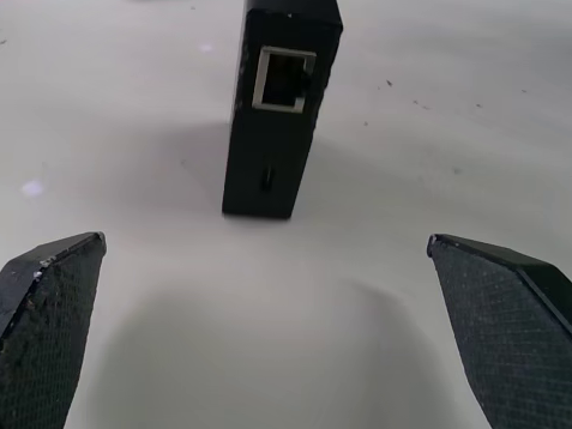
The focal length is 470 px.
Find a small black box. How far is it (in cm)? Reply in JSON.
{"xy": [291, 20], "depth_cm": 9.5}
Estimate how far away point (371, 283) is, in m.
0.122
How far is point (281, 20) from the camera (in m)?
0.095
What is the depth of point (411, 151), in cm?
15.4
